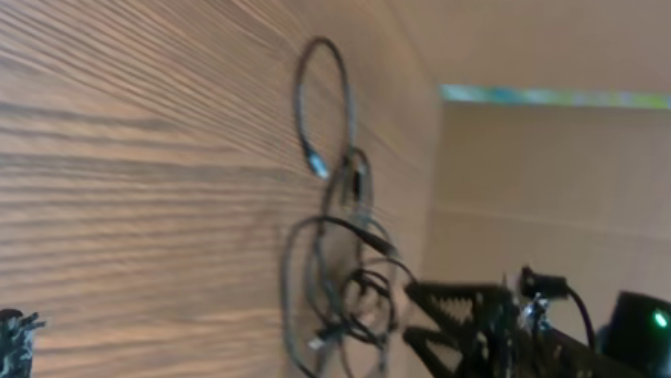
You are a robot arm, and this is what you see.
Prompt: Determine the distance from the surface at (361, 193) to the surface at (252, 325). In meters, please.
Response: 0.249 meters.

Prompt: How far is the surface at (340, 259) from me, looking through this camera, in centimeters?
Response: 57.0 centimeters.

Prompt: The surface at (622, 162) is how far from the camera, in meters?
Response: 0.884 meters.

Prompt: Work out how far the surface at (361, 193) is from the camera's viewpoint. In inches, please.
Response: 24.0 inches.

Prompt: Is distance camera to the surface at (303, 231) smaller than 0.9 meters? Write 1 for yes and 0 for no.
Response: 1

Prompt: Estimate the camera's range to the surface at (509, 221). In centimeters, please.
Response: 93.4 centimeters.

